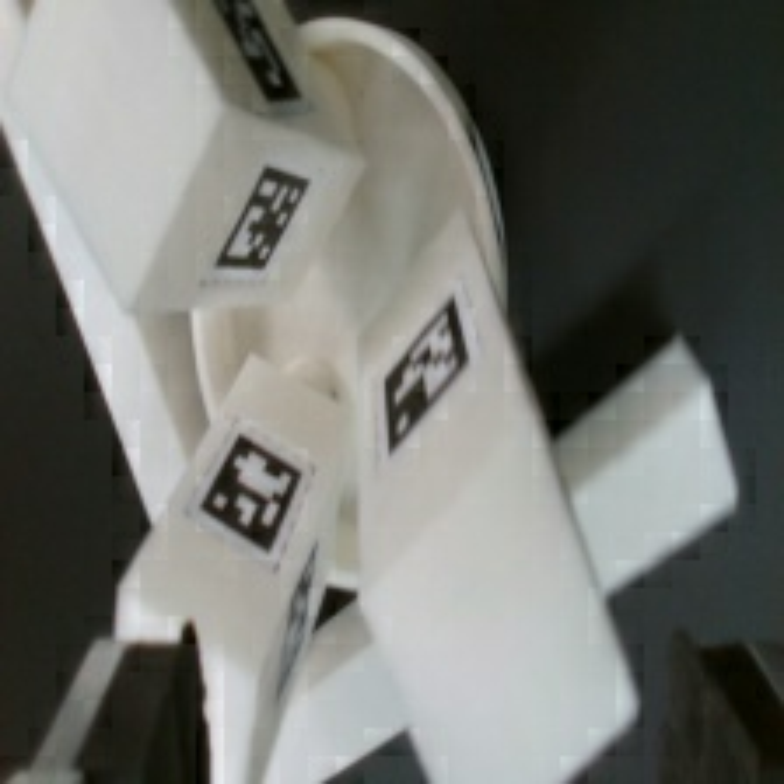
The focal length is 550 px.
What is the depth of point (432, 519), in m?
0.093
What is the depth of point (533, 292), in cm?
18.8
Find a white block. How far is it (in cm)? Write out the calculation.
Location: (477, 582)
Edges: (362, 549), (557, 482)
Apparent size = sqrt((557 - 362)^2 + (549 - 482)^2) = 206 px
Actual size: about 3.5 cm
Distance = focal length * actual size / apparent size = 550 * 3.5 / 206 = 9.3 cm
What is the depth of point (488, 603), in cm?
9.3
